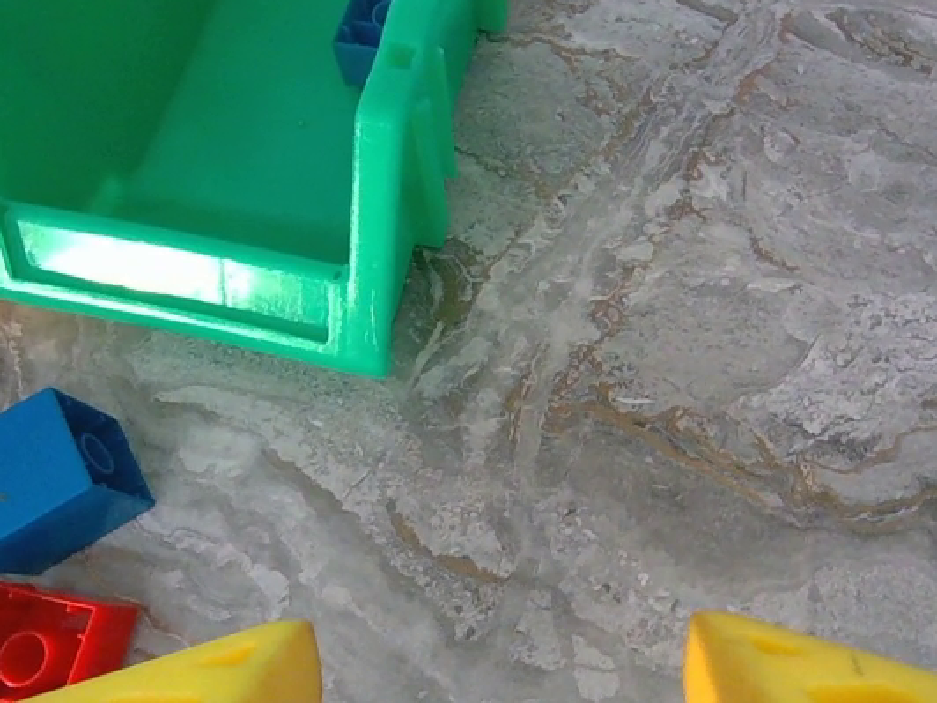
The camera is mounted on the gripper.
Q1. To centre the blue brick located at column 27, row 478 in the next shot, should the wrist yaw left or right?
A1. left

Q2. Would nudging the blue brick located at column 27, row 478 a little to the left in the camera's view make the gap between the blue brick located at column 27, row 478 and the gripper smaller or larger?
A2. larger

